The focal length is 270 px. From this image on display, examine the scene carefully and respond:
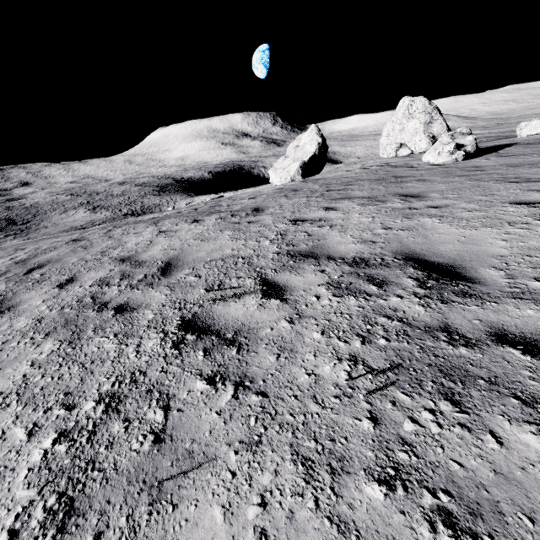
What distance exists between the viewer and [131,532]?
50.8 inches

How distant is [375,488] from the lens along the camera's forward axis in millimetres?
1299

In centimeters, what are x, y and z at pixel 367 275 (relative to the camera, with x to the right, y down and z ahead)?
(120, 7, 333)

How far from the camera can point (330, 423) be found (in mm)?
1640

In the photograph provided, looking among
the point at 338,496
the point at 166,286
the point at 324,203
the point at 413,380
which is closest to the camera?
the point at 338,496

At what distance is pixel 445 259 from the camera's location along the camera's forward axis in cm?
337

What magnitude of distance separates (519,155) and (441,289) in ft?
39.8

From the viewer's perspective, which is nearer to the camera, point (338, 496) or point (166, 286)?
point (338, 496)

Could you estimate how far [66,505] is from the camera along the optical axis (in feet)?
4.75

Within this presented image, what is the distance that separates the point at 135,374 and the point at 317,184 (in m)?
11.7

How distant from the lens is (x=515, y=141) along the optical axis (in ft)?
54.3

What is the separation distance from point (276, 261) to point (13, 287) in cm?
528

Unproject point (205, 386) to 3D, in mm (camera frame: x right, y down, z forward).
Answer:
(-495, 897, 2072)

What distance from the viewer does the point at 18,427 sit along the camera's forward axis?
2002mm

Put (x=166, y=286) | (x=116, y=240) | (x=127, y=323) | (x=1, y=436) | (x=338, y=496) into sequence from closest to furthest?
(x=338, y=496) → (x=1, y=436) → (x=127, y=323) → (x=166, y=286) → (x=116, y=240)

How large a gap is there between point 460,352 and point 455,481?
3.18 feet

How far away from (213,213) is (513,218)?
759cm

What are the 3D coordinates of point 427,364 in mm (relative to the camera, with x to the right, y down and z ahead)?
(1128, 674, 1936)

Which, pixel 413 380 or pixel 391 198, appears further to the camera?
pixel 391 198

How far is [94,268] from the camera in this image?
559cm

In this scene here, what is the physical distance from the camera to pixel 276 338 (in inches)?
97.3

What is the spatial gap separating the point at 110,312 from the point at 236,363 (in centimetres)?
223

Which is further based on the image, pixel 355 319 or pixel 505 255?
pixel 505 255
